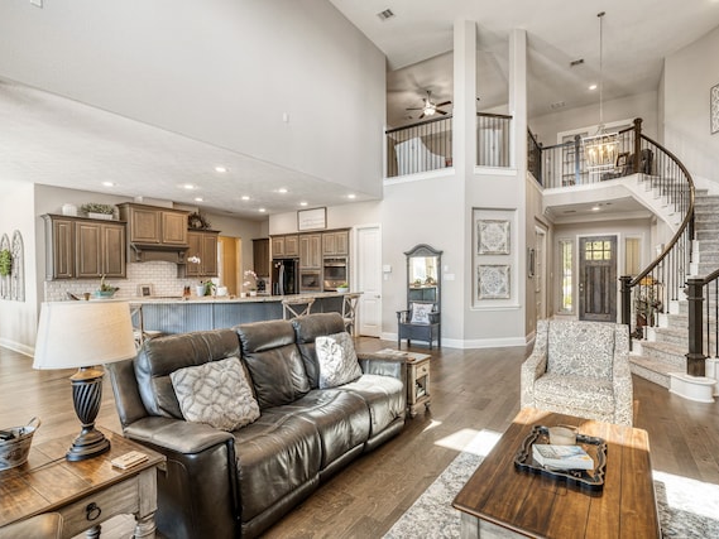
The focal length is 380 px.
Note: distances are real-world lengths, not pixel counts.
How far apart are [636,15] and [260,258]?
958 centimetres

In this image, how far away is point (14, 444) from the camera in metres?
1.49

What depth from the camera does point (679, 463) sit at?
2504mm

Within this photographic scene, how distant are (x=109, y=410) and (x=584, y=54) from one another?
31.1 ft

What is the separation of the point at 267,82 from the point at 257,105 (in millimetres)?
396

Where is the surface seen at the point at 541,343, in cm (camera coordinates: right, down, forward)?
(169, 69, 340)

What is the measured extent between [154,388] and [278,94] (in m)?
4.37

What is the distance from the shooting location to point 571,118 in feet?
30.9

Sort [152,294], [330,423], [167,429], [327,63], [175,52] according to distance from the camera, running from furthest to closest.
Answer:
[152,294] > [327,63] > [175,52] > [330,423] > [167,429]

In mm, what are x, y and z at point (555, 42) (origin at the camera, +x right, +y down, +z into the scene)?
(3671, -4253, 6868)

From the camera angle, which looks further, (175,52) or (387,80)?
(387,80)

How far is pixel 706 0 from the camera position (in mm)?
5726

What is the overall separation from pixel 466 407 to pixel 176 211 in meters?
6.71

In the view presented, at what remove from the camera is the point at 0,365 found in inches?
229

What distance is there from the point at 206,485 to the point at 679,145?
9669mm

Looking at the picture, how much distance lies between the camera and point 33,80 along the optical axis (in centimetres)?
301

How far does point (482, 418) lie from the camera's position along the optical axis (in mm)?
3343

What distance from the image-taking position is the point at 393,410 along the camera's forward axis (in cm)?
290

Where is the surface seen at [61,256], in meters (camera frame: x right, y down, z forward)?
(-4.77, -0.20, 6.21)

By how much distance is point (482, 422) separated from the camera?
3258 mm

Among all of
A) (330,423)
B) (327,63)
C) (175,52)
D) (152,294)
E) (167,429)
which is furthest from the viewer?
(152,294)

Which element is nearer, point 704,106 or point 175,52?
point 175,52

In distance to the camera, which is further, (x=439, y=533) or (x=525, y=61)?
(x=525, y=61)
